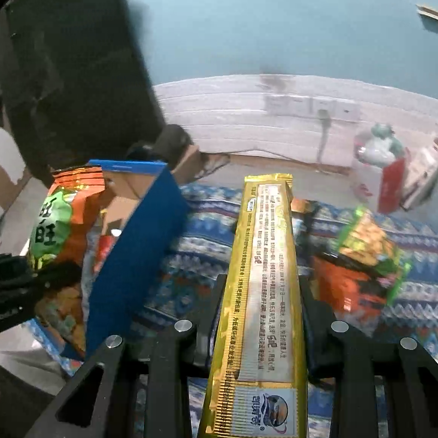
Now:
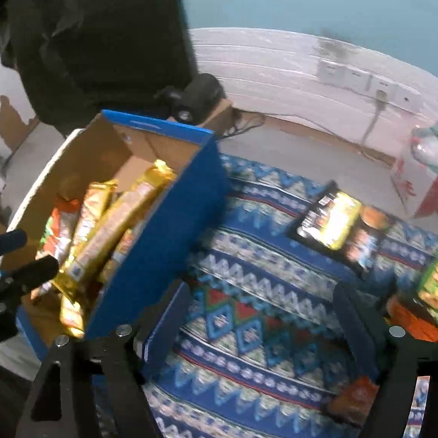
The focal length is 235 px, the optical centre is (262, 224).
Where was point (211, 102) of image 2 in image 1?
[180, 149]
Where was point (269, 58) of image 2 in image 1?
[223, 102]
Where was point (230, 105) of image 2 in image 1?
[197, 150]
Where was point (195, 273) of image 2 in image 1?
[167, 269]
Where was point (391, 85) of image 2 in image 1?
[330, 102]
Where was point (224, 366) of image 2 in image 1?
hidden
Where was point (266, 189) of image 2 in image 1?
[214, 203]
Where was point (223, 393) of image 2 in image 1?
hidden
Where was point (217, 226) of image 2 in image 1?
[180, 234]
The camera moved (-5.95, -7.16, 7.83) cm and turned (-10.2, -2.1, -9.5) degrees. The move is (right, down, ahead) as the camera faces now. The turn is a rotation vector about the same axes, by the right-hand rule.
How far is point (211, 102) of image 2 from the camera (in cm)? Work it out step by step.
In image 1: (180, 149)
Lens distortion: too large to triangulate
Depth: about 80.6 cm
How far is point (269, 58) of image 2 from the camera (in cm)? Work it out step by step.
In image 1: (223, 102)
Lens distortion: too large to triangulate
Depth: about 65.5 cm
